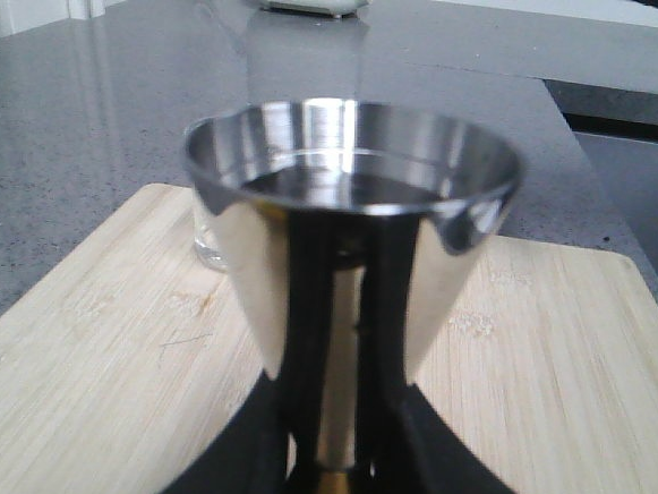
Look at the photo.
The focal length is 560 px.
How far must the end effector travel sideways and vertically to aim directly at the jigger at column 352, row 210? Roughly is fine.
right: 0 cm, up: 5 cm
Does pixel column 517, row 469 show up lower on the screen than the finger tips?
yes
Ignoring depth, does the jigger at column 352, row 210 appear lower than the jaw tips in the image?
no
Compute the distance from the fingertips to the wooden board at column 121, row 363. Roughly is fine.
12 cm
